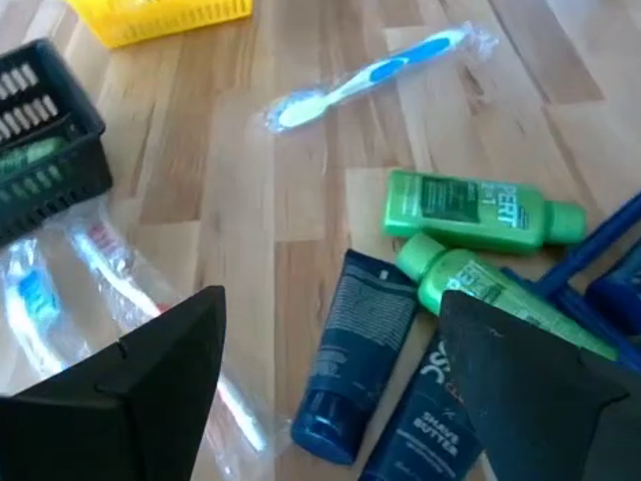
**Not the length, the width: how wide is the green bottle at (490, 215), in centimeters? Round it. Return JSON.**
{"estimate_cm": 4}

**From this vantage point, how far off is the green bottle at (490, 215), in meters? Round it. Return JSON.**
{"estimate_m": 0.22}

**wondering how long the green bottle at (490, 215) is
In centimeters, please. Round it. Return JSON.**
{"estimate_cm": 10}

